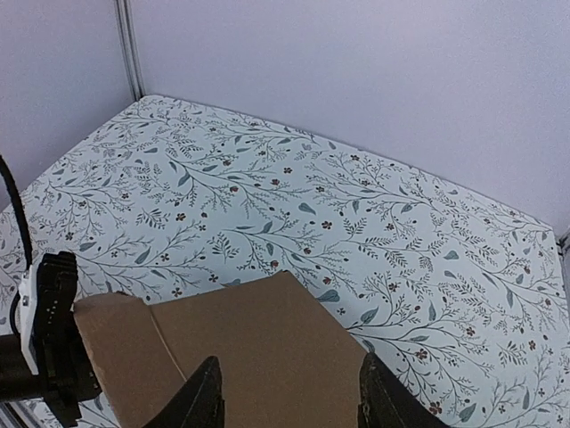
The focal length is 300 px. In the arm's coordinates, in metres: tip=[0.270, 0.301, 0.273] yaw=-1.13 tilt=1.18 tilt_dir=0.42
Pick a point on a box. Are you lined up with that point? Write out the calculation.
Box: pixel (289, 361)
Spot straight below the gripper: (281, 409)
Offset right in the image: about 0.008 m
Offset up in the image: about 0.046 m
Image right, in the arm's axes = (cos(yaw), sin(yaw)) = (cos(-1.13), sin(-1.13)) = (0.427, -0.904)
Image up, in the arm's axes = (-sin(yaw), cos(yaw)) = (0.904, 0.427)
Move = offset right * image right + offset up * image up = 0.008 * (0.427, -0.904) + 0.046 * (0.904, 0.427) = (0.045, 0.012) m
Goal = tip + move = (0.270, 0.301) + (0.045, 0.012) = (0.315, 0.313) m
Length of the move = sqrt(0.045^2 + 0.012^2) = 0.047 m
Lined up (within 0.02 m)? 0.047 >= 0.02, so no
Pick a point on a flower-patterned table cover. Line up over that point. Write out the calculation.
Flower-patterned table cover: pixel (183, 200)
Spot straight below the gripper: (281, 409)
Offset right in the image: about -0.166 m
Offset up in the image: about 0.333 m
Image right, in the arm's axes = (cos(yaw), sin(yaw)) = (cos(-1.13), sin(-1.13)) = (0.427, -0.904)
Image up, in the arm's axes = (-sin(yaw), cos(yaw)) = (0.904, 0.427)
Move = offset right * image right + offset up * image up = -0.166 * (0.427, -0.904) + 0.333 * (0.904, 0.427) = (0.230, 0.292) m
Goal = tip + move = (0.270, 0.301) + (0.230, 0.292) = (0.500, 0.593) m
Length of the move = sqrt(0.230^2 + 0.292^2) = 0.372 m
Already lined up (within 0.02 m)? 0.372 >= 0.02, so no
